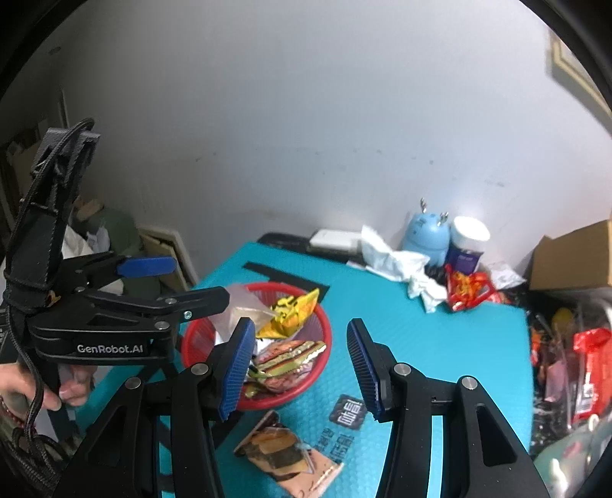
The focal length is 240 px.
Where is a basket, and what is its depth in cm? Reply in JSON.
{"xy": [198, 341], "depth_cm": 27.3}
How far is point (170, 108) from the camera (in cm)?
48.3
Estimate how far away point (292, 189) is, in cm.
49.1
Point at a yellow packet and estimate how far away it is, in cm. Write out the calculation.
Location: (292, 310)
Edges: (277, 302), (300, 327)
Span in pixels = √((300 − 277)² + (327 − 302)²) = 34 px
Actual span ≈ 3.9 cm
Depth = focal length × actual span / span in pixels = 240 × 3.9 / 34 = 27.5 cm
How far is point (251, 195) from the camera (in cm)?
55.1
